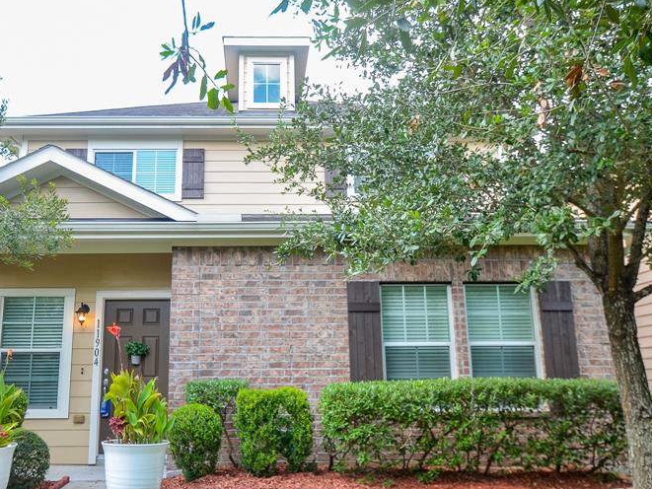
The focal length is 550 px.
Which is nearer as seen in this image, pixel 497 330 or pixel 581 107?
pixel 581 107

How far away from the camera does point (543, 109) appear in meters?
4.16

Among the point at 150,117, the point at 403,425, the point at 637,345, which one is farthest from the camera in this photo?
the point at 150,117

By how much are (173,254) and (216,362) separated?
4.89ft

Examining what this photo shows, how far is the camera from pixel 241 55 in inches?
390

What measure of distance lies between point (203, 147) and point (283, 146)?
353 centimetres

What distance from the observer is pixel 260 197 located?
29.1 feet

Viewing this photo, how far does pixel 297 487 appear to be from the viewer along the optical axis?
5.16m

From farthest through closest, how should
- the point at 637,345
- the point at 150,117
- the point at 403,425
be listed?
the point at 150,117 > the point at 403,425 > the point at 637,345

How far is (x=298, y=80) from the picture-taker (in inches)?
407

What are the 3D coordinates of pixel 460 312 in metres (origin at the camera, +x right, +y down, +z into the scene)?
(1.67, 0.86, 7.07)

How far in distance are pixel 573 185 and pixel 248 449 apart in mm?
3767

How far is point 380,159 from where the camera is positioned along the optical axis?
5.00 metres

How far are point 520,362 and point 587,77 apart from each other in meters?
4.34

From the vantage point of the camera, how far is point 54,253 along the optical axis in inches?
235

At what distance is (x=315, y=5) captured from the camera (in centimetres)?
315

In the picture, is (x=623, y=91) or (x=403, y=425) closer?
(x=623, y=91)

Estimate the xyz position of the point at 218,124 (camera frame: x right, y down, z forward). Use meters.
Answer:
(-1.75, -1.93, 8.76)

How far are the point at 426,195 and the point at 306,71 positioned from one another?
22.6 ft

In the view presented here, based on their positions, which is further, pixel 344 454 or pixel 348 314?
pixel 348 314

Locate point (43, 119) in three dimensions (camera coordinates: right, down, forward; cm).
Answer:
(-459, -203, 855)

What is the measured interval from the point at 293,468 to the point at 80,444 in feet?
11.0

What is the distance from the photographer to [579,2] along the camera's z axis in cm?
315
